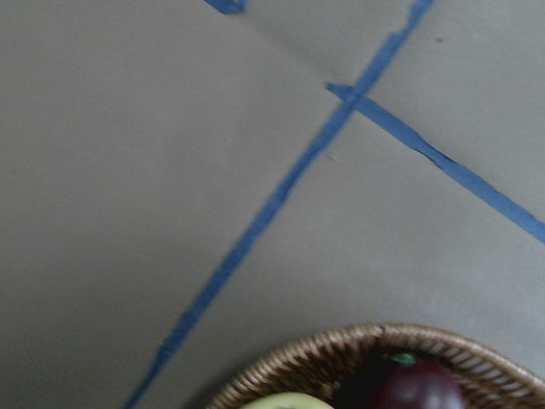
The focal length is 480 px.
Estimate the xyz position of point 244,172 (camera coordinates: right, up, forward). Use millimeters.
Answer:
(-17, 20, 294)

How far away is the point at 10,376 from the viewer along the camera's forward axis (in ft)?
0.95

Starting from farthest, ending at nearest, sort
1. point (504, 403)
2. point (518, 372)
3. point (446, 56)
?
point (446, 56) > point (504, 403) > point (518, 372)

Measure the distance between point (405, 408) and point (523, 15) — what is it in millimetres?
239

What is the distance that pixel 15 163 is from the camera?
0.949ft

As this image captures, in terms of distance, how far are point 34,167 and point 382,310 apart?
231 millimetres

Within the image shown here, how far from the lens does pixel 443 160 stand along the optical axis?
29.7cm

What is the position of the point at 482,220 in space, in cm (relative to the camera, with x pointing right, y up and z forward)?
(12.8, -1.0, 29.9)

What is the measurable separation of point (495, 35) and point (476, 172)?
0.08m

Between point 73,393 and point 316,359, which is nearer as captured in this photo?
point 316,359

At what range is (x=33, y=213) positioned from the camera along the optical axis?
290 mm

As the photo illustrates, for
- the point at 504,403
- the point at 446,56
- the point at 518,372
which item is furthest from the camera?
the point at 446,56

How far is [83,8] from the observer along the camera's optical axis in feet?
0.95

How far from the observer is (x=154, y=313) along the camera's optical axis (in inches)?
11.54

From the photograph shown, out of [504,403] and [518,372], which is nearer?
[518,372]

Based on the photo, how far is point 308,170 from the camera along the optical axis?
295mm

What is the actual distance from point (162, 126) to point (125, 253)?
0.266 feet

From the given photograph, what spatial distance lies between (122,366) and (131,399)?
0.82 inches

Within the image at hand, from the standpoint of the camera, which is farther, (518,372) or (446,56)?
(446,56)

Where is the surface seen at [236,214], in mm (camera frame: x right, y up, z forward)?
(-22, -6, 294)

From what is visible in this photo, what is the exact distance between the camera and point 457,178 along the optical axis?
29.8cm

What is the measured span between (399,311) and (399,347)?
44mm

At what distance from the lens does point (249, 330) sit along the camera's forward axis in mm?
295
